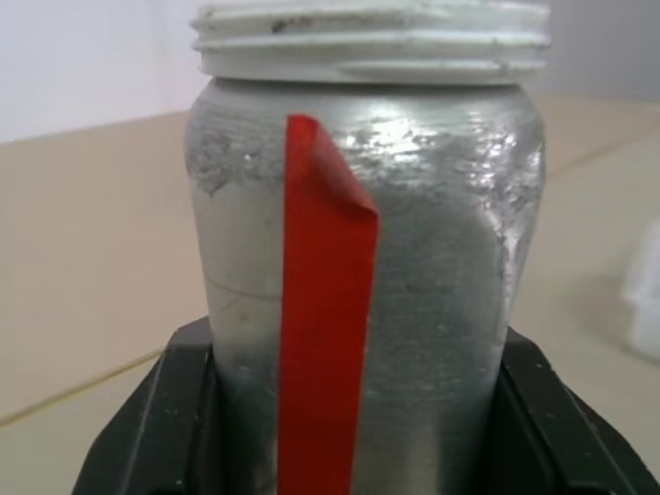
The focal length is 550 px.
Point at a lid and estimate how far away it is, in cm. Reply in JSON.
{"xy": [371, 39], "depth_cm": 5.5}
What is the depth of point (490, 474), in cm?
7.3
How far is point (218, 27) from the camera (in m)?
0.060
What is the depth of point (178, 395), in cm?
6.9
